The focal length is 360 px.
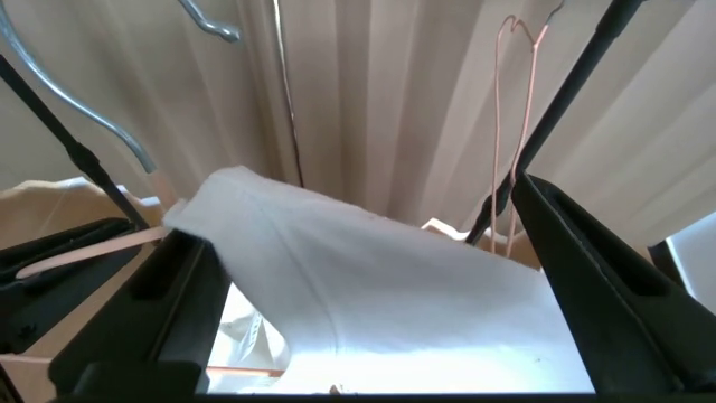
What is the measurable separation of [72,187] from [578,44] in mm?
1533

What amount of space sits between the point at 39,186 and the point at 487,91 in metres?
1.44

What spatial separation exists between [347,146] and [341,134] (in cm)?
4.9

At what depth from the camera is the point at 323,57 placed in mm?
777

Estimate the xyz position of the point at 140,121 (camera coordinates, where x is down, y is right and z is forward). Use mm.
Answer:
(-216, -572, 937)

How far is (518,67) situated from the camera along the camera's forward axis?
0.82 metres

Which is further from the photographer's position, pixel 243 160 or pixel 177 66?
pixel 243 160

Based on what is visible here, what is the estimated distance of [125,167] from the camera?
110.5 centimetres

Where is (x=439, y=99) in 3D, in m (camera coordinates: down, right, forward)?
(-0.260, 0.204, 0.897)

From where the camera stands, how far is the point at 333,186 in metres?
1.23

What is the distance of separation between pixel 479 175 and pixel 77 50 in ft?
3.68

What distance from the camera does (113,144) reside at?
101.8 centimetres

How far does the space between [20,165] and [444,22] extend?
4.210 feet

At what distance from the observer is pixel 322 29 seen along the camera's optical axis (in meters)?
0.72

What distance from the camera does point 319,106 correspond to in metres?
0.91

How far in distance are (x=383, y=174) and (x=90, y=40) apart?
811 millimetres

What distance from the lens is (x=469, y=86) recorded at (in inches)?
33.91

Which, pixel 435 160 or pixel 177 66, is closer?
pixel 177 66

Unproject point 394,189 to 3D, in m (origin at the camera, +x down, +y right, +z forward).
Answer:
(-0.047, 0.128, 1.256)

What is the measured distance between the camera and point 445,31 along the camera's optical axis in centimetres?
73.0

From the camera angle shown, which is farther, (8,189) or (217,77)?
(8,189)
